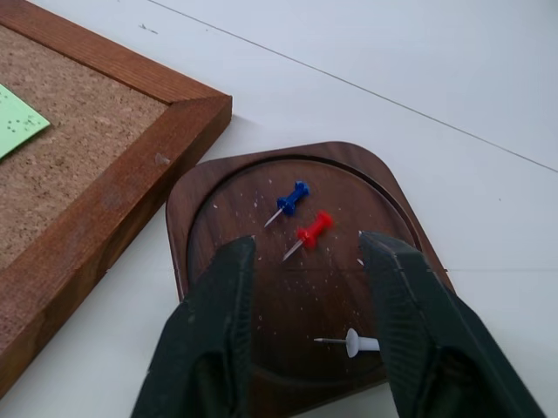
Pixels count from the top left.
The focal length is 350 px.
Prompt: Distance of pixel (445, 122) from camera < 16 inches?
[1] Yes
[2] No
Response: 1

Prompt: If I'm looking through this camera, how far away is pixel (478, 264)?
[1] 20 inches
[2] 5 inches
[3] 3 inches
[4] 10 inches
Response: 2

Prompt: Does the camera see pixel (29, 124) at a greater distance than pixel (270, 90)?
[1] No
[2] Yes
Response: 1

Prompt: Measure pixel (445, 122) to pixel (227, 16), straight line.
[1] 10 inches
[2] 5 inches
[3] 3 inches
Response: 2

Prompt: Which one is deeper in the image, pixel (167, 295) or pixel (425, 397)?
[1] pixel (425, 397)
[2] pixel (167, 295)
Response: 2

Prompt: Distance of pixel (227, 16) from the lens?
[1] 1 inch
[2] 8 inches
[3] 5 inches
[4] 3 inches
Response: 2

Prompt: For the log: distance between pixel (478, 264) and pixel (270, 90)?
[1] 7 inches
[2] 5 inches
[3] 10 inches
[4] 3 inches
Response: 2

Prompt: Judging from the image, how far is pixel (425, 397) from pixel (167, 295)?
Response: 3 inches

